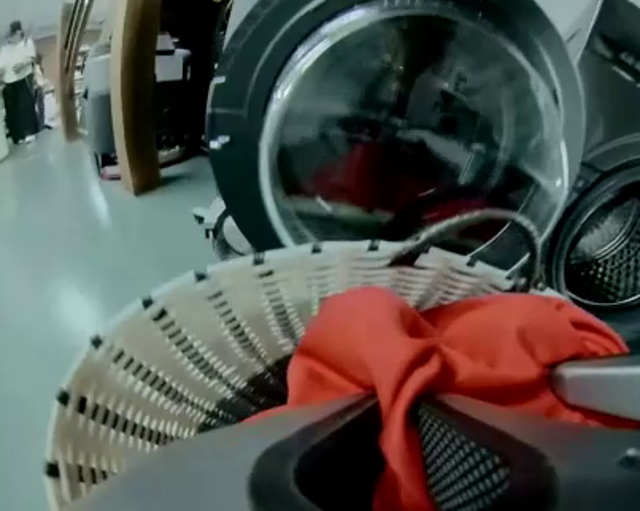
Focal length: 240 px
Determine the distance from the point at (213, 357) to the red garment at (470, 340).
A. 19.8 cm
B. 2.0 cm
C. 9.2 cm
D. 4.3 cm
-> A.
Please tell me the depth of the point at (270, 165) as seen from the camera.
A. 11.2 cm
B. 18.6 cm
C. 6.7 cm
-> B.
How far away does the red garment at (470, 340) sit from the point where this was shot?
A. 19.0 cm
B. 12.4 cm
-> B.
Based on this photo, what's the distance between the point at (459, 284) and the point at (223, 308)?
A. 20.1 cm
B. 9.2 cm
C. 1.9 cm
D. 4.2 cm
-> A.
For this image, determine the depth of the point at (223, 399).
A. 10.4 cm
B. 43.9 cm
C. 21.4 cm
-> C.
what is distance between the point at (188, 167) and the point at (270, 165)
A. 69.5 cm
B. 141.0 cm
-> B.
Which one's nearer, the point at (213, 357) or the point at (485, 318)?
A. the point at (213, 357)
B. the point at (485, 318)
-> B.
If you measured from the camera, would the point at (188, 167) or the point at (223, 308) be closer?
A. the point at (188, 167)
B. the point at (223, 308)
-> B.
